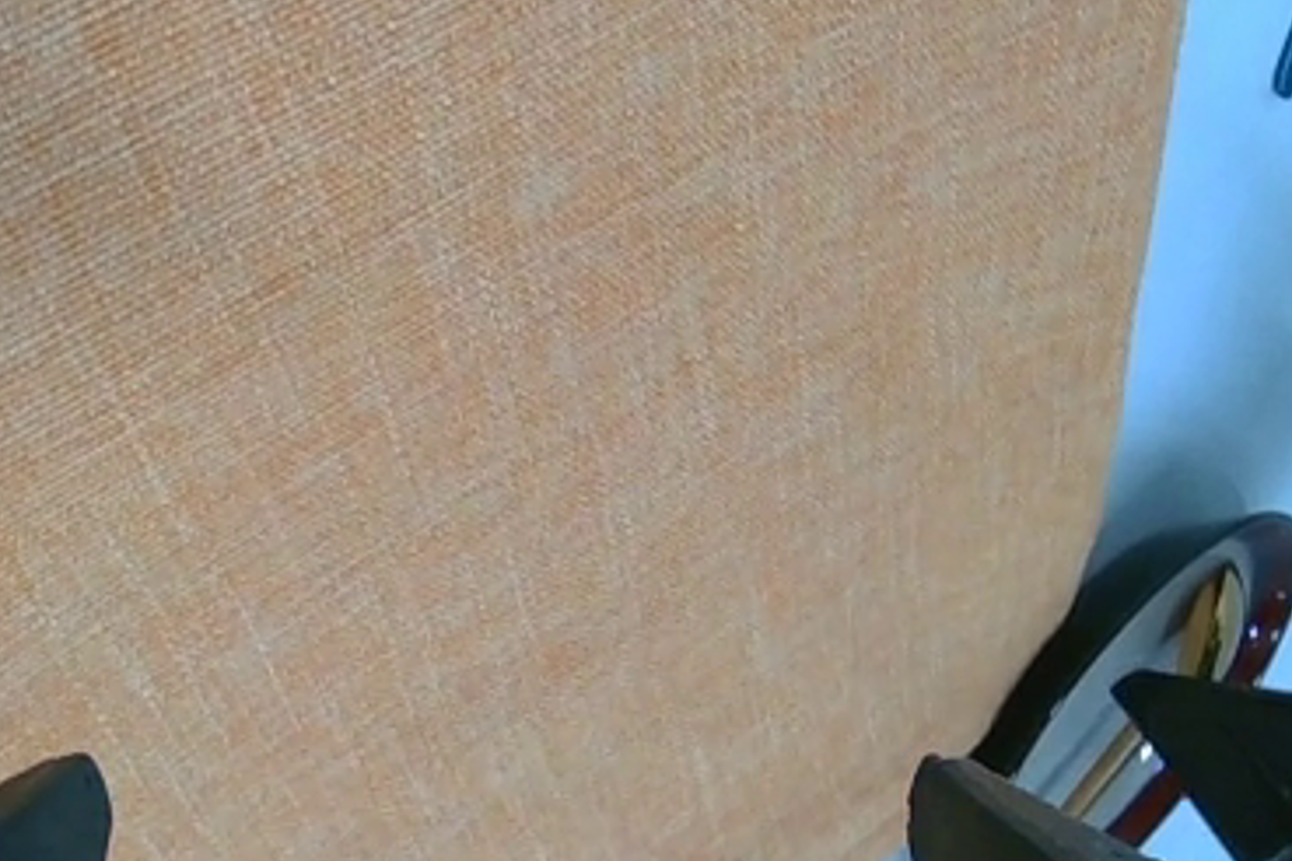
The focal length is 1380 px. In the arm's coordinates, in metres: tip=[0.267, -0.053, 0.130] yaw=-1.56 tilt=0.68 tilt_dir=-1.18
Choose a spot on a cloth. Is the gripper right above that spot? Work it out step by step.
Cloth: at (404, 309)
Where the gripper would land: (95, 401)
Error right in the image ~ 0.058 m
Error up in the image ~ 0.000 m
Image right, in the arm's axes = (cos(yaw), sin(yaw)) = (cos(-1.56), sin(-1.56)) = (0.011, -1.000)
Image up, in the arm's axes = (-sin(yaw), cos(yaw)) = (1.000, 0.011)
Move = error right * image right + error up * image up = 0.058 * (0.011, -1.000) + 0.000 * (1.000, 0.011) = (0.001, -0.058) m
Goal = tip + move = (0.267, -0.053) + (0.001, -0.058) = (0.268, -0.111) m
Distance to move = sqrt(0.001**2 + (-0.058)**2) = 0.058 m
Lined up (within 0.02 m)? 0.058 >= 0.02, so no
